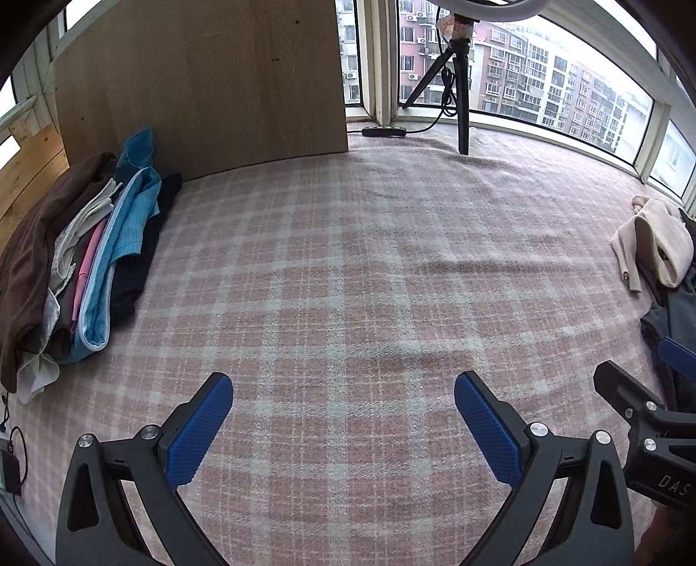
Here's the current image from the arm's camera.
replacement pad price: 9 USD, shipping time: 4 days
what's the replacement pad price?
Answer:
The replacement pad price is 9 USD.
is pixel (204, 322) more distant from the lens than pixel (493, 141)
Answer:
Nope
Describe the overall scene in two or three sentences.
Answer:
A wide, mostly empty surface covered in checked fabric sits by windows that look out on apartment buildings. Clothes are piled at the left and right sides, a wooden board stands at the back left, and a black tripod stands near the windows. Dark gripper parts with blue pads show along the bottom and right edges.
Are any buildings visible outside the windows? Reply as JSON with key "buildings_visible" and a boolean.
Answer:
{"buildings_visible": true}
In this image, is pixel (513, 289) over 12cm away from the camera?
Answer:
Yep
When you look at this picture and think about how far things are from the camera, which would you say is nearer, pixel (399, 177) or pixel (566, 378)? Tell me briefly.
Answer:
Pixel (566, 378) is closer to the camera.
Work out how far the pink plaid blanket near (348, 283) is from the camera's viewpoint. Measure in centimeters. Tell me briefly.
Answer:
That's 20.7cm.
